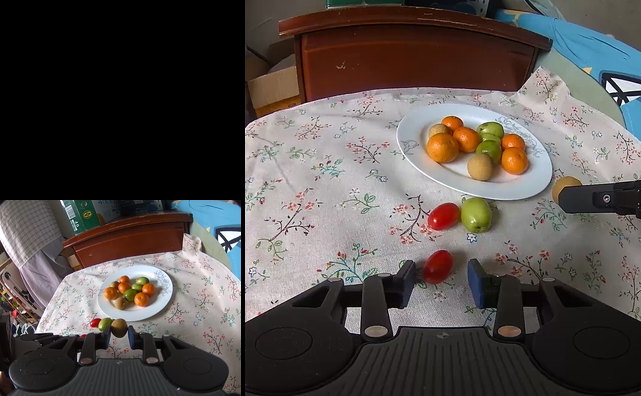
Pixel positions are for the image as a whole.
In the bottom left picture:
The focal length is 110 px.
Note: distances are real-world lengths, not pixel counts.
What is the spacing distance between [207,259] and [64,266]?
0.673 m

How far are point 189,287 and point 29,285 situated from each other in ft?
2.700

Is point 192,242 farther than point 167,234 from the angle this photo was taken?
No

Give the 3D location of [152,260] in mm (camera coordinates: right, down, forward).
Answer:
(121, -147, 374)

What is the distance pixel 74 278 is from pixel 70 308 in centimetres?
18.1

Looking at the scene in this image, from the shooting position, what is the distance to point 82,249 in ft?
1.296

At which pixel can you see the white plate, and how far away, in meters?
[164, 304], 0.231 meters

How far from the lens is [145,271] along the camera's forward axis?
1.082 feet

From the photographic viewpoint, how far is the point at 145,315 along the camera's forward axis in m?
0.229

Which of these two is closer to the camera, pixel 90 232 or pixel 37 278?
pixel 90 232

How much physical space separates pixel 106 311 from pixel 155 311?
11.2 centimetres

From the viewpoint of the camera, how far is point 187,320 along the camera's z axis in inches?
7.73

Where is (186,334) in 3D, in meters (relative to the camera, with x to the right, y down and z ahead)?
(0.129, 0.063, 0.180)

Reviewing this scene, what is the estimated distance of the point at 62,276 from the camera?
60.8 centimetres

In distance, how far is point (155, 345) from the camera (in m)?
0.074

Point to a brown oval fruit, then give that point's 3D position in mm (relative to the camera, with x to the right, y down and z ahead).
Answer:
(119, 327), at (0, 32, 135)

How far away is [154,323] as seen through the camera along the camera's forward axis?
0.723 ft

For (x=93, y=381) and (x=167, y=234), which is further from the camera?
(x=167, y=234)

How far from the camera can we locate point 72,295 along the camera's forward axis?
38.2cm
